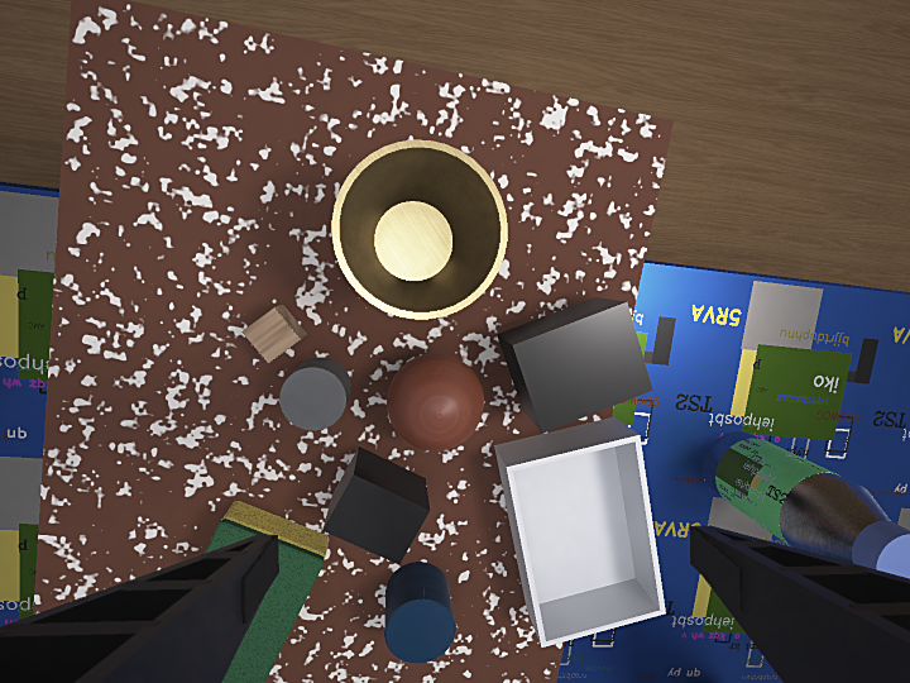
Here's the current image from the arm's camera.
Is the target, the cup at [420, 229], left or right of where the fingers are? left
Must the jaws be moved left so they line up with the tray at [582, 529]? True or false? false
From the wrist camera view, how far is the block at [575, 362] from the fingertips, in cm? 17.1
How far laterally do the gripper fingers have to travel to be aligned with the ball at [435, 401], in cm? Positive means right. -1.6
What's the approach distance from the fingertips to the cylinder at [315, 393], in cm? 15.6
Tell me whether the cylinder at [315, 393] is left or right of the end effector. left
